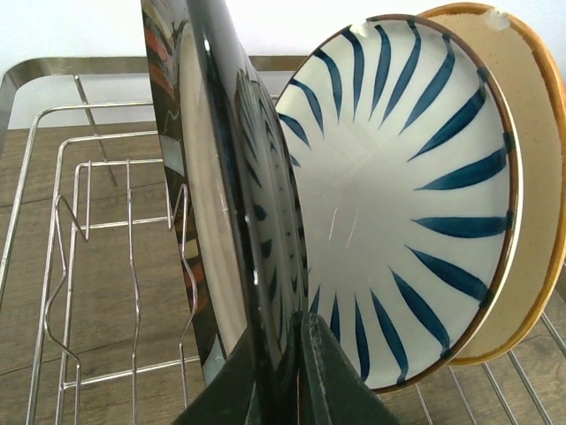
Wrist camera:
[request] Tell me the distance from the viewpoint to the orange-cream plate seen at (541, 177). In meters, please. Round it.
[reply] Around 0.13 m.
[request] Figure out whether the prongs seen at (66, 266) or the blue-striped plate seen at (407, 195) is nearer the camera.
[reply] The blue-striped plate.
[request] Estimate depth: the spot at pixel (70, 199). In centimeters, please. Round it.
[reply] Around 30 cm.
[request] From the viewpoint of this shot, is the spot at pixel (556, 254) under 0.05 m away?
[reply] No.
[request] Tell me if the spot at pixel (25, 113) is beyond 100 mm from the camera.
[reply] Yes.
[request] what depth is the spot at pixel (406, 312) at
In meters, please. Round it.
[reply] Around 0.16 m.
